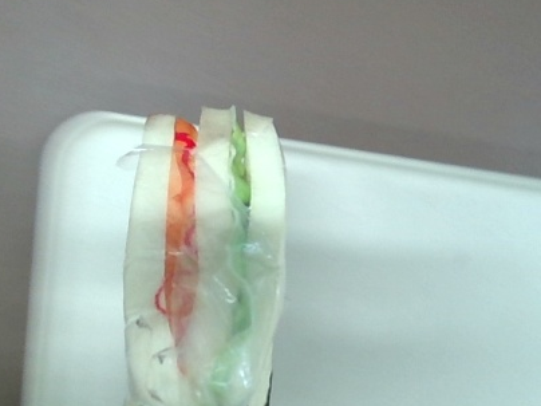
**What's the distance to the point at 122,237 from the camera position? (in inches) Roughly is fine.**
12 inches.

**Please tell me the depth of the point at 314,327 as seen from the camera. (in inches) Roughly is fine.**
13 inches.

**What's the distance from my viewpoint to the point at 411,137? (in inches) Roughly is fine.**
13 inches.

